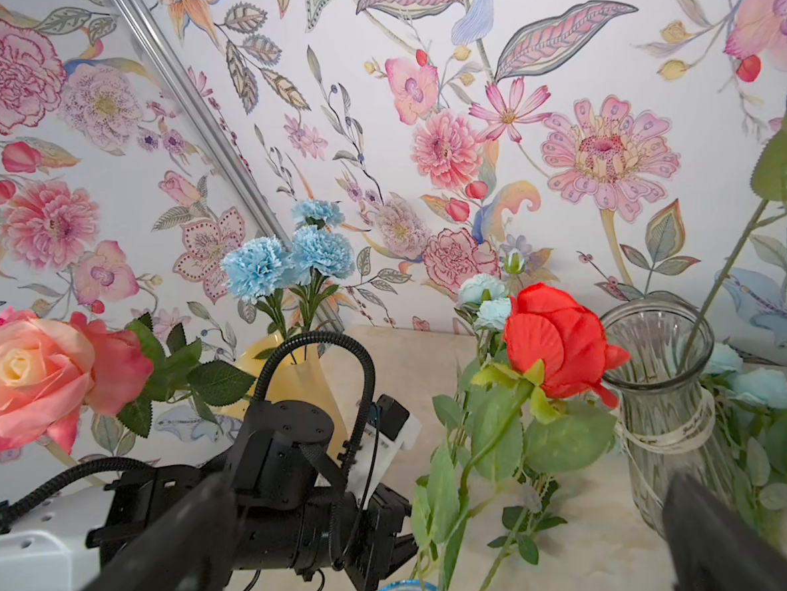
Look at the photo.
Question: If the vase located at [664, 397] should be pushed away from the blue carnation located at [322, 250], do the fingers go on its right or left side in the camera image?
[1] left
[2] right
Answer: [1] left

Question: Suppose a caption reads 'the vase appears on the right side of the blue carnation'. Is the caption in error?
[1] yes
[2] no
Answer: [2] no

